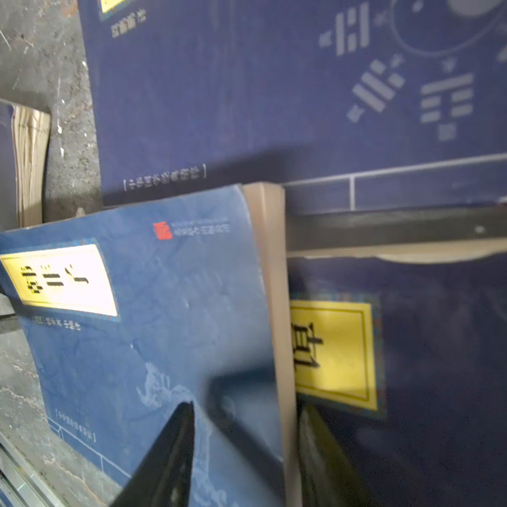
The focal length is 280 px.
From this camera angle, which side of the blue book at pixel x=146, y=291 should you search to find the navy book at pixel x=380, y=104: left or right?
right
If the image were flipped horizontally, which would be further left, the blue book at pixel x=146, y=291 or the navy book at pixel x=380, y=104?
the navy book
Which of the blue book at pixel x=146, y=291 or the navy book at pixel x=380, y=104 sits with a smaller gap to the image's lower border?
the blue book
